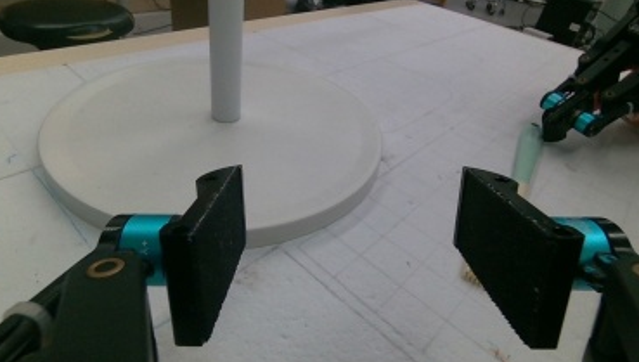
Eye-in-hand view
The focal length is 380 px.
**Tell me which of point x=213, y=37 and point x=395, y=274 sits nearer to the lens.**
point x=395, y=274

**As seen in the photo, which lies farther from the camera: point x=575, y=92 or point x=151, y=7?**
point x=151, y=7

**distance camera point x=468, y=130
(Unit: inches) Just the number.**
11.9

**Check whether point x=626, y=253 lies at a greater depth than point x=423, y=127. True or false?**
false

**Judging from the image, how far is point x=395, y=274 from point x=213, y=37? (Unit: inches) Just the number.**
6.3

